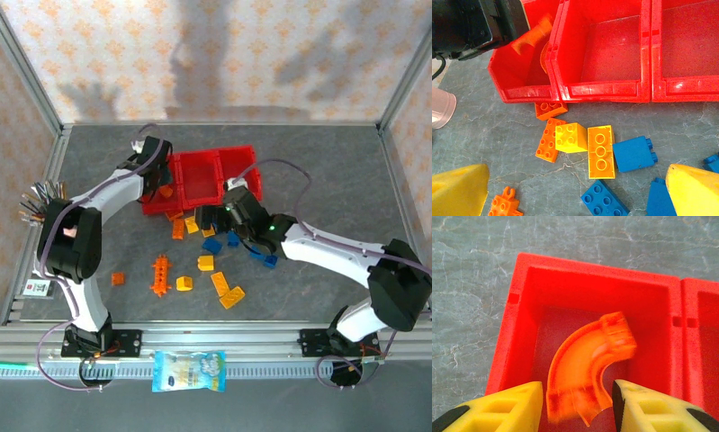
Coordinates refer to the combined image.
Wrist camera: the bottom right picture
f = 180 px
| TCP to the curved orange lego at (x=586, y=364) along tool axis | 38 mm. |
